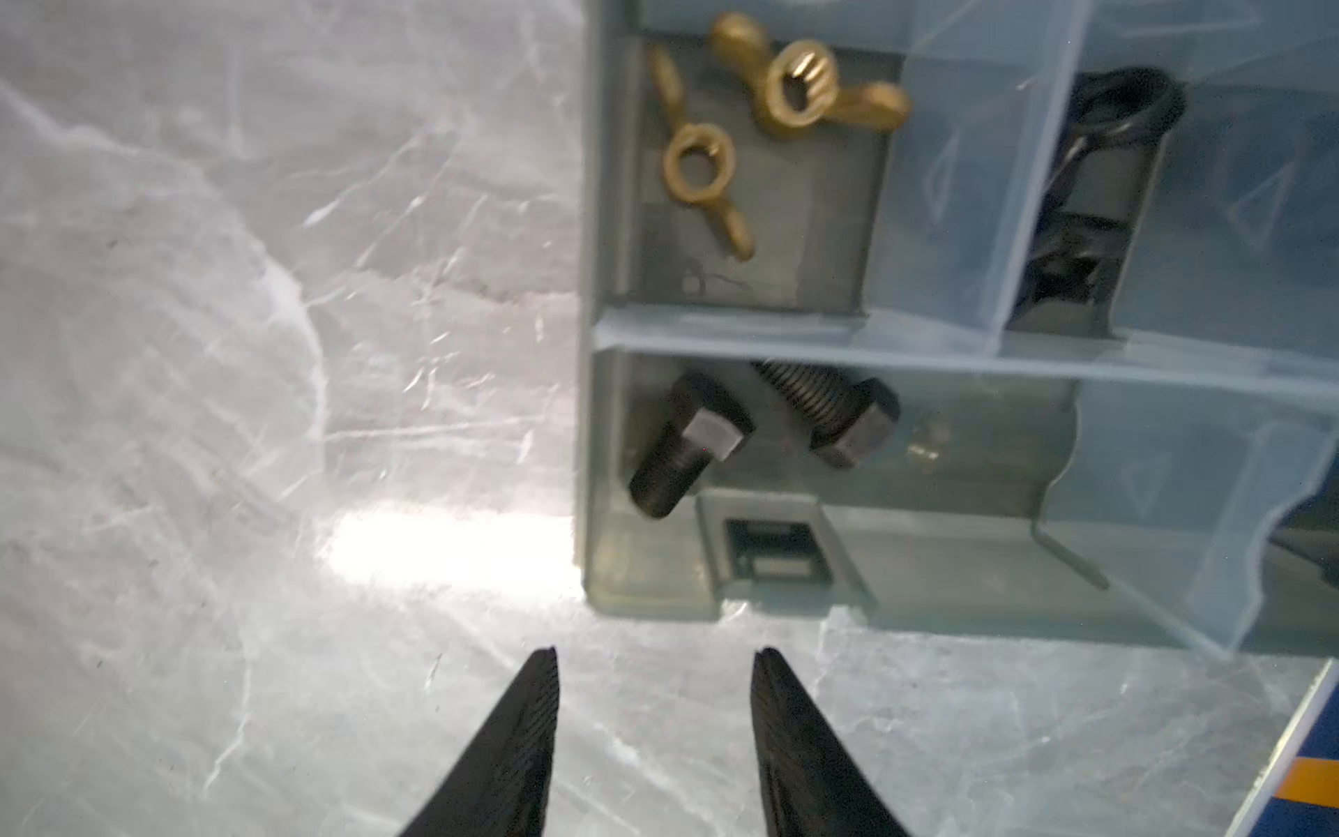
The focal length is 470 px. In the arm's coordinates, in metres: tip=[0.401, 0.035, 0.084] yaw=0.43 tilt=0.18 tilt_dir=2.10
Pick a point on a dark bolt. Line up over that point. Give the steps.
Dark bolt: at (853, 413)
Spot straight below the gripper: (651, 600)
Gap right in the picture ≈ 0.055 m
Gap up in the picture ≈ 0.038 m
Picture right, in the arm's axes = (cos(yaw), sin(yaw)) = (cos(0.43), sin(0.43)) = (0.909, 0.417)
Picture up, in the arm's axes = (-sin(yaw), cos(yaw)) = (-0.417, 0.909)
Move = gap right × picture right + gap up × picture up = 0.055 × (0.909, 0.417) + 0.038 × (-0.417, 0.909) = (0.034, 0.057) m
New position = tip + move = (0.401, 0.035) + (0.034, 0.057) = (0.435, 0.092) m
Distance to move = √(0.034² + 0.057²) = 0.066 m
Lined up before moving (within 0.02 m)? 0.066 ≥ 0.02, so no
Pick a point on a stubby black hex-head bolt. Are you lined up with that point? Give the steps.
Stubby black hex-head bolt: at (708, 428)
Spot straight below the gripper: (651, 600)
Gap right in the picture ≈ 0.015 m
Gap up in the picture ≈ 0.036 m
Picture right, in the arm's axes = (cos(yaw), sin(yaw)) = (cos(0.43), sin(0.43)) = (0.909, 0.417)
Picture up, in the arm's axes = (-sin(yaw), cos(yaw)) = (-0.417, 0.909)
Move = gap right × picture right + gap up × picture up = 0.015 × (0.909, 0.417) + 0.036 × (-0.417, 0.909) = (-0.001, 0.039) m
New position = tip + move = (0.401, 0.035) + (-0.001, 0.039) = (0.400, 0.074) m
Distance to move = √((-0.001)² + 0.039²) = 0.039 m
Lined up (within 0.02 m)? 0.039 ≥ 0.02, so no
